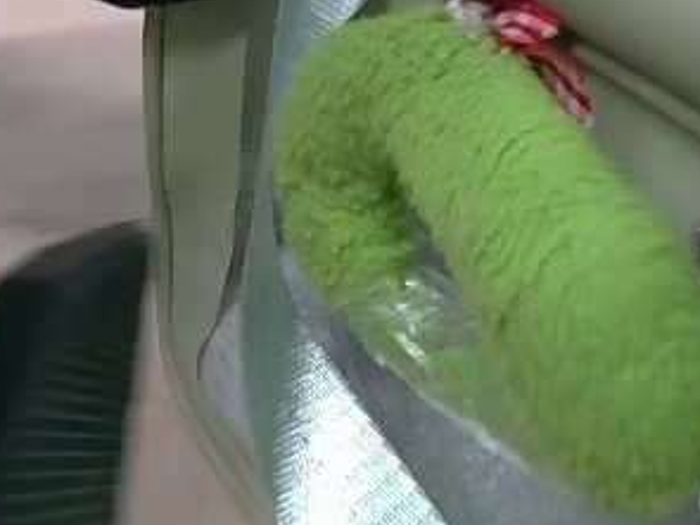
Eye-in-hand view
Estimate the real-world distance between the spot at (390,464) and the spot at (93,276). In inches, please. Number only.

3.7

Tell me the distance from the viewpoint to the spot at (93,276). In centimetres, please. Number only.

8.7

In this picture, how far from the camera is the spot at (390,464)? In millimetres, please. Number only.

169

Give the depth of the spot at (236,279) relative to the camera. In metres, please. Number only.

0.212

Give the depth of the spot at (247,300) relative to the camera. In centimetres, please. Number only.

19.1

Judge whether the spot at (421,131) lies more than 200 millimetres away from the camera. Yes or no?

no

